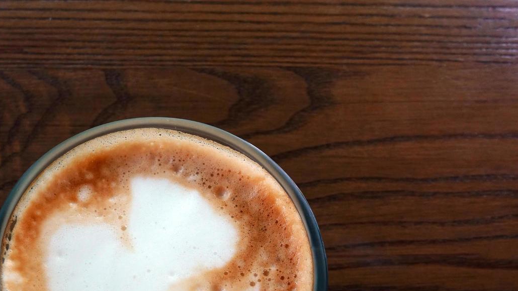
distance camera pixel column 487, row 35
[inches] 12.0
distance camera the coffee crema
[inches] 9.5
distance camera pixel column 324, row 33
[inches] 12.0
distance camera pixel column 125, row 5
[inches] 12.0
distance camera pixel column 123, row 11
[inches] 12.0
